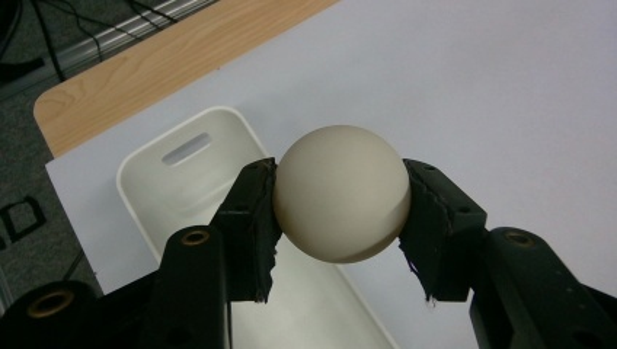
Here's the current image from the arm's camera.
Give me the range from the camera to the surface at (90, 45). 107.5 centimeters.
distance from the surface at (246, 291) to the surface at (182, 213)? 24.0 centimeters.
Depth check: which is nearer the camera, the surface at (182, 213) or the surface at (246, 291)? The surface at (246, 291).
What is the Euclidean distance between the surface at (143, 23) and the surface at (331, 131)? 126.9 centimeters.
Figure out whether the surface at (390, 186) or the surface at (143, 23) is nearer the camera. The surface at (390, 186).
